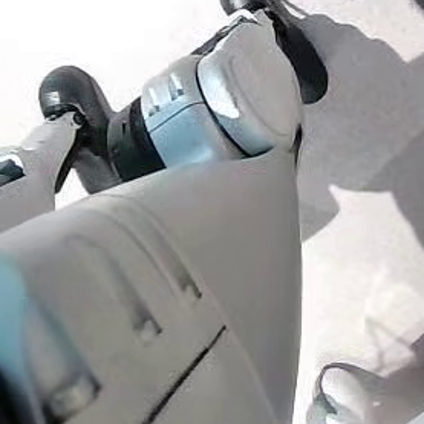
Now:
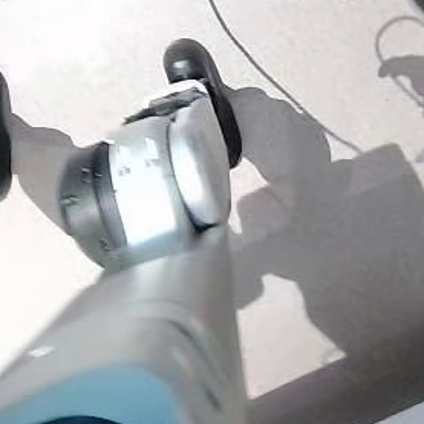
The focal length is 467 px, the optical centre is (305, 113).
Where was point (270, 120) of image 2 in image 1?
[345, 31]
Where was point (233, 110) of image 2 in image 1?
[305, 35]
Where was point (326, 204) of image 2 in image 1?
out of view
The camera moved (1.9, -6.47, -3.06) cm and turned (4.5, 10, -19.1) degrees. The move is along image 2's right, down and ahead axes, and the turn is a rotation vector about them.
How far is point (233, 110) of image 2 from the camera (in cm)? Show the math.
Same point in image 1: (305, 35)
Lens distortion: small
Corrected for the turn = (305, 35) rotated by (-4.5, -10, 19.1) degrees = (244, 62)
Parallax in y = 62 - 110 = -48 px
Pixels from centre = 62 - 113 = -51 px
Depth = (focal length * move down - pixels from centre * move ahead) / parallax = (467 * (-6.47) - (-51) * (-3.06)) / (-48) = (-3021.49 - 156.06) / (-48) = -3177.55 / (-48) = 66.2 cm
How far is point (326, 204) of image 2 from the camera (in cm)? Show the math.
Same point in image 1: out of view, so can't triangulate
Depth by eye ≈ 69.9 cm
